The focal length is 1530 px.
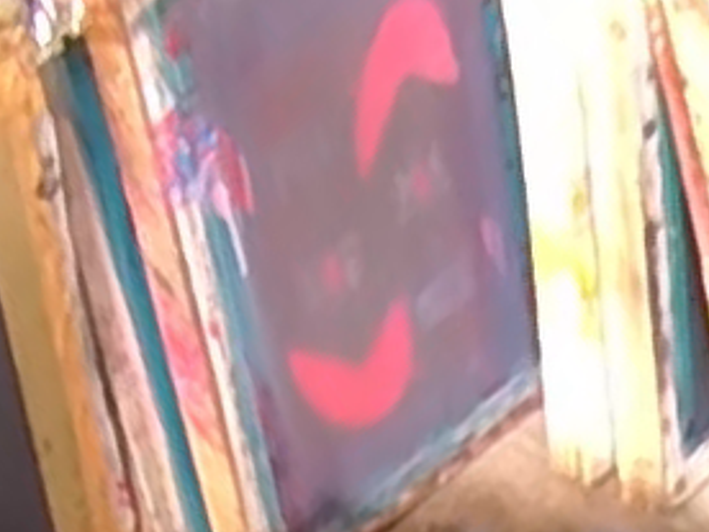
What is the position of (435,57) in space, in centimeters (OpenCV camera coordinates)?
(5.2, -13.8, 103.9)

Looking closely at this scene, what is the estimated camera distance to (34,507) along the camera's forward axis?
0.926 meters

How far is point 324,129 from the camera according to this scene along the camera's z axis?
97.8 cm

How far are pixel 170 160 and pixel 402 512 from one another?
13.76 inches

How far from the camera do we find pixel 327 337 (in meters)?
1.021

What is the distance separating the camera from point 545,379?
1119 millimetres

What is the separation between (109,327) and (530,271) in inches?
13.45

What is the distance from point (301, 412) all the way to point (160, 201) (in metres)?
0.193

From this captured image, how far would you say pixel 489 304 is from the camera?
1.116 m

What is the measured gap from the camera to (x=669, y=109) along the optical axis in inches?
38.22

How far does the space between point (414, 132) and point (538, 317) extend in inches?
6.63

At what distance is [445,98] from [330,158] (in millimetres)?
110

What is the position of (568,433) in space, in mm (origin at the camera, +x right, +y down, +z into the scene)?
(151, 120, 1123)

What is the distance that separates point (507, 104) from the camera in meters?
1.101

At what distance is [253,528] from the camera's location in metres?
0.990

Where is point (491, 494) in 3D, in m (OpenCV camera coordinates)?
(0.100, 0.169, 1.149)

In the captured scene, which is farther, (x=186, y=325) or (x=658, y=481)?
(x=658, y=481)

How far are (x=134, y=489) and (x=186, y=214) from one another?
0.645 feet

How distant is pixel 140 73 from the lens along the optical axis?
0.859 m
